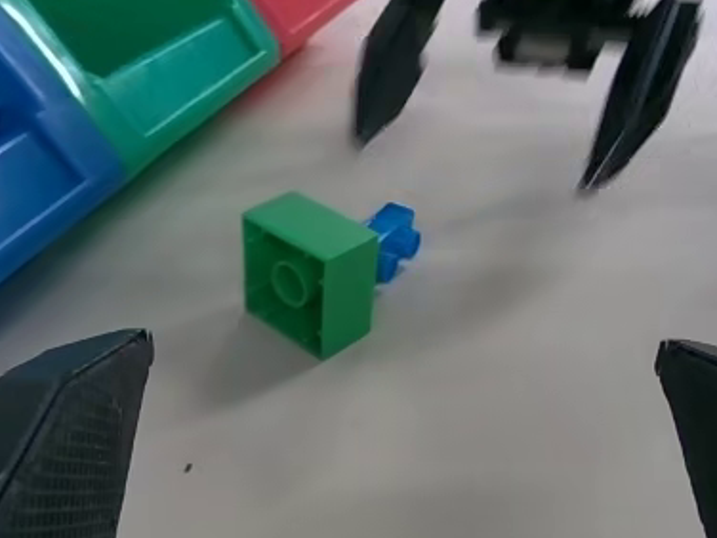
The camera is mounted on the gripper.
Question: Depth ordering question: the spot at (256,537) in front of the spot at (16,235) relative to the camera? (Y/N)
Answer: Y.

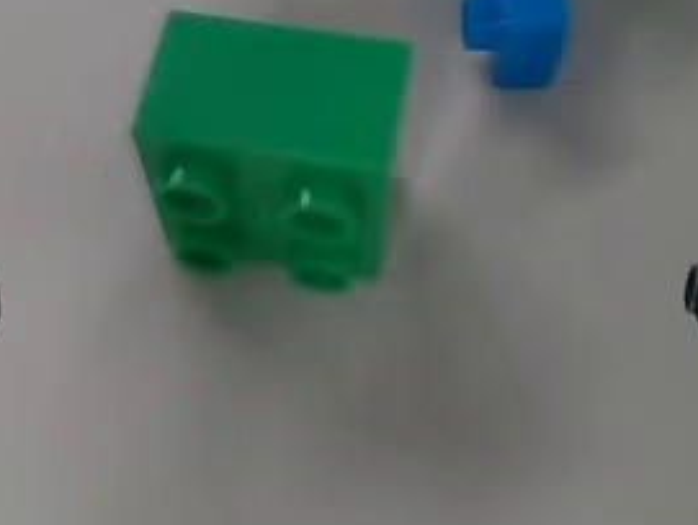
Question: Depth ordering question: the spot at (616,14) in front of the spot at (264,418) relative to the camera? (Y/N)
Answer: N.

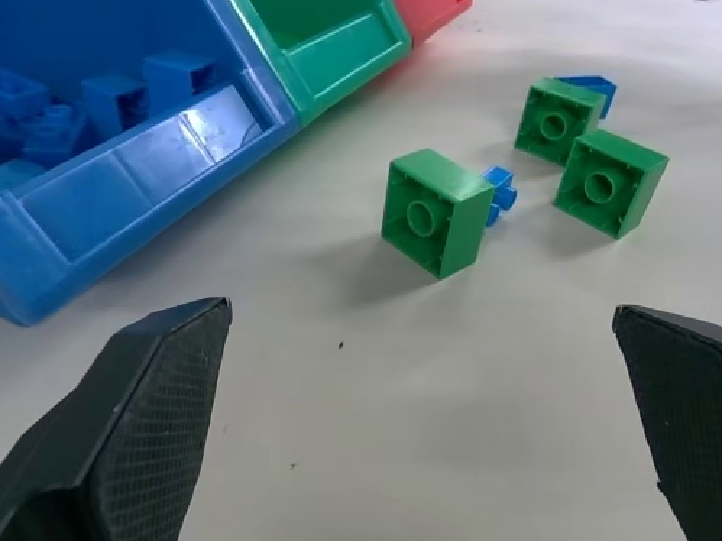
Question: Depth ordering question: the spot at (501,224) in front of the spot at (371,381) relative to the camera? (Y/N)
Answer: N.

